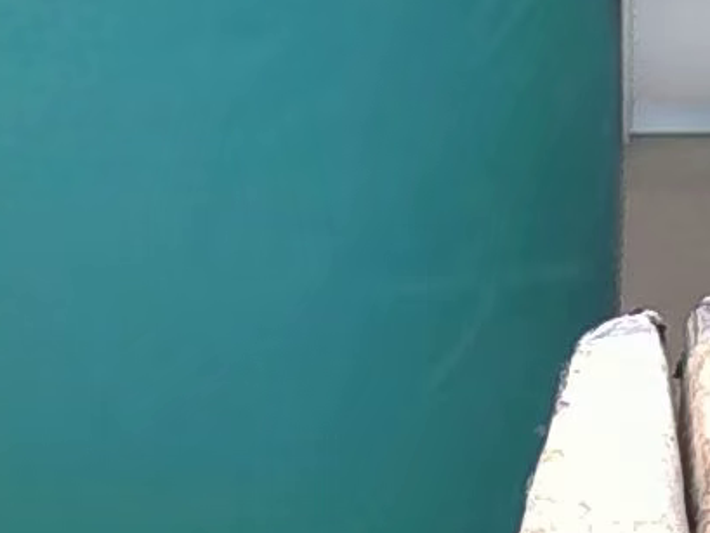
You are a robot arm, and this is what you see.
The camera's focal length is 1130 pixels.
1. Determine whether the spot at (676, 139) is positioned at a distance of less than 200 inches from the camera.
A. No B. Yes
B.
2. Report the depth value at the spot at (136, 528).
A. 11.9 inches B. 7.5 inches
A.
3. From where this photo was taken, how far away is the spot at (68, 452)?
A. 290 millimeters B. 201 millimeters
A.
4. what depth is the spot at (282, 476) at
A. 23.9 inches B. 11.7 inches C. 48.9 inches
B.
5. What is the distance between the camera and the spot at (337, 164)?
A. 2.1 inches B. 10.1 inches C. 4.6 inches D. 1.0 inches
B.
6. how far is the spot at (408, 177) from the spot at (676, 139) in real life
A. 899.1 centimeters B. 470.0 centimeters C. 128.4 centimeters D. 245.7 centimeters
D.
